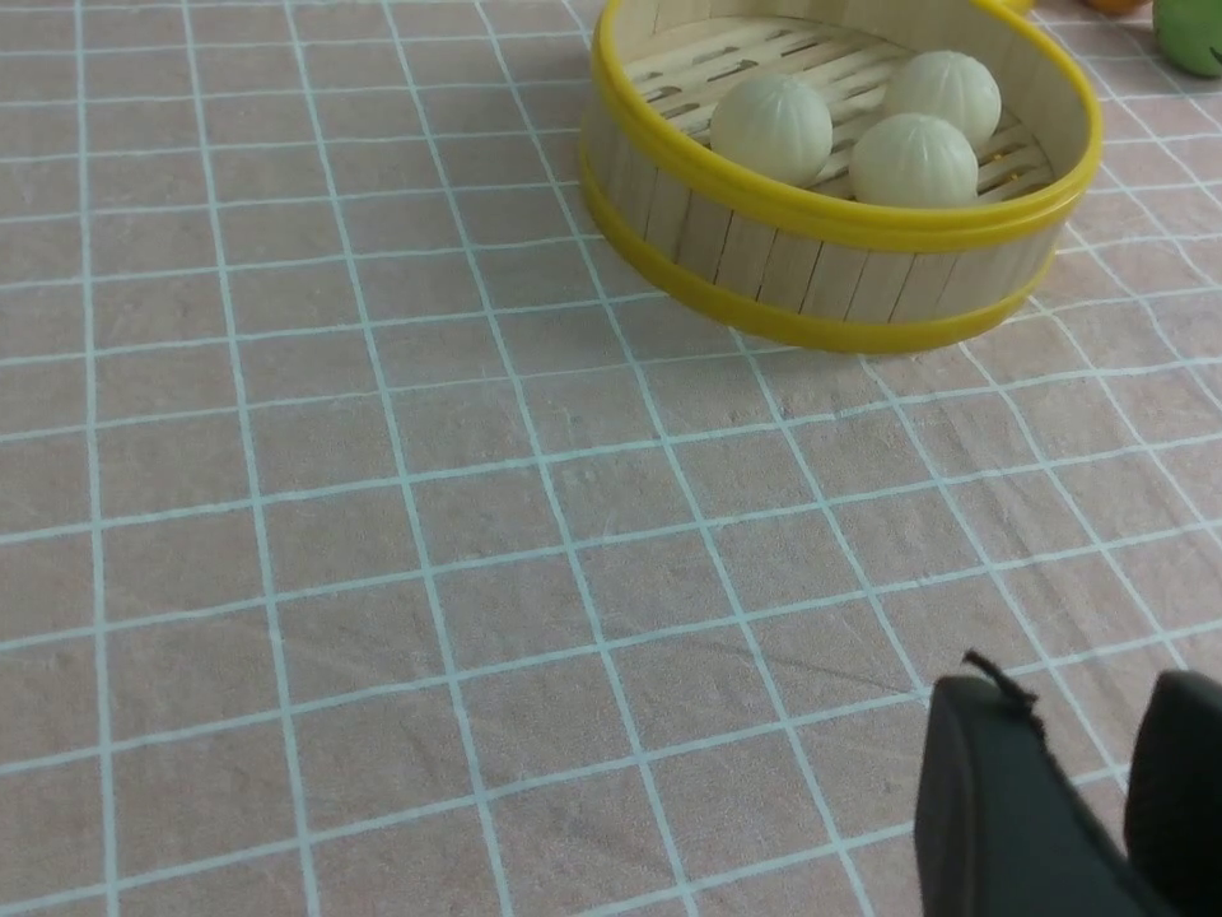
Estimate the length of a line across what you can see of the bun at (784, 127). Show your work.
True span ≈ 5.0 cm
Edge pixels: (721, 99), (830, 148)
Apparent span = sqrt((830 - 721)^2 + (148 - 99)^2) = 120 px
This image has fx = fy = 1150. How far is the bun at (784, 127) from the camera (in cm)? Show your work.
Distance = focal length * true span / apparent span = 1150 * 5.0 / 120 = 47.9 cm
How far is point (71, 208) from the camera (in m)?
0.472
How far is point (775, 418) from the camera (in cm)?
45.6
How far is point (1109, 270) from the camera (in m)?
0.565
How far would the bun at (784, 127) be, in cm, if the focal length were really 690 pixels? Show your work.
Distance = focal length * true span / apparent span = 690 * 5.0 / 120 = 28.8 cm
